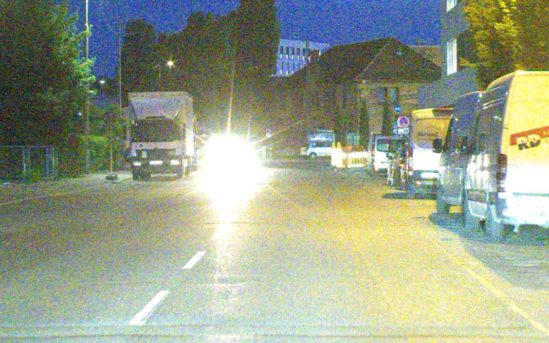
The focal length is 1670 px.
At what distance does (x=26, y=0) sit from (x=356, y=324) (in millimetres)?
65058

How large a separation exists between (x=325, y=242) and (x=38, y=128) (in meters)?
49.2

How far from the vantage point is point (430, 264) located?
20.5m

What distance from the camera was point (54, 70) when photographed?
7596 cm

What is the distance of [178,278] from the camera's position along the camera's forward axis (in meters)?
18.2

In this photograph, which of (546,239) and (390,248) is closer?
(390,248)

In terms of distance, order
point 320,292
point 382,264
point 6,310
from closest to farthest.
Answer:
point 6,310 < point 320,292 < point 382,264

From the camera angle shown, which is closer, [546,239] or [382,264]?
[382,264]

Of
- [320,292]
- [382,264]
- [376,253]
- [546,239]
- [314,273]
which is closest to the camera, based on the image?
[320,292]

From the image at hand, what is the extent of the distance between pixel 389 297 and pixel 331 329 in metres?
2.88

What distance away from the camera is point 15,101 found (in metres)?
73.0

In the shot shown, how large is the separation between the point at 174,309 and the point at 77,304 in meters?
1.12

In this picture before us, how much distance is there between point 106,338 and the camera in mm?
12557

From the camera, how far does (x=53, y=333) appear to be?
43.3 ft

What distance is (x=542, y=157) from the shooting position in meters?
24.5

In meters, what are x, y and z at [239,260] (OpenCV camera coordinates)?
(-0.44, 1.09, 20.69)

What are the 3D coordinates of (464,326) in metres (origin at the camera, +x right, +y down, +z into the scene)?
(1.57, 1.27, 13.73)

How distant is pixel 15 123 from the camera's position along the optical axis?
238ft

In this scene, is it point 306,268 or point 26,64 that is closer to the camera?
point 306,268

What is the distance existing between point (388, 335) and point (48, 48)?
208 ft

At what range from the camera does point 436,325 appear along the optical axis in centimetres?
1381

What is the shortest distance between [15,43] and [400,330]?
63.2 metres

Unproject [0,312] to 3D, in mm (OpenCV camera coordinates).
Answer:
(-2407, 1227, 14698)
